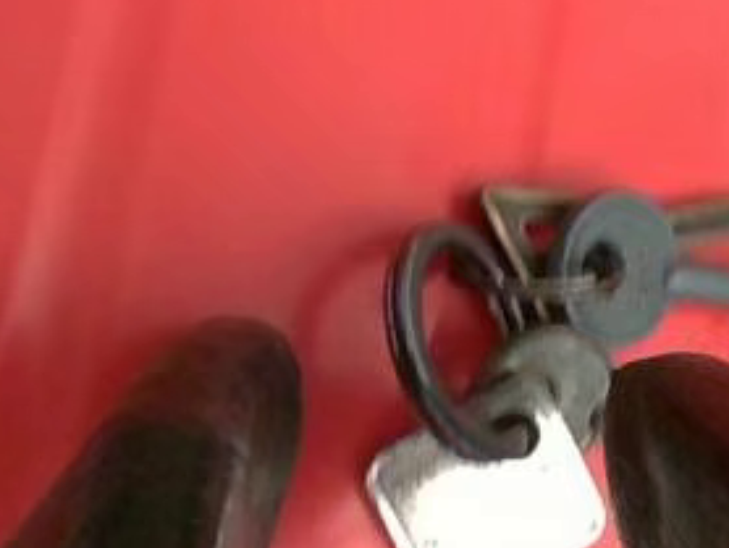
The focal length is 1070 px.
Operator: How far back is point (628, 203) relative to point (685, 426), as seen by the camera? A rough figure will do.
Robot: ~33 mm
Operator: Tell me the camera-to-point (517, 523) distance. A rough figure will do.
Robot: ~114 mm
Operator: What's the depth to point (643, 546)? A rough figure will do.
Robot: ~105 mm
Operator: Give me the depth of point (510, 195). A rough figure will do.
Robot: ~121 mm
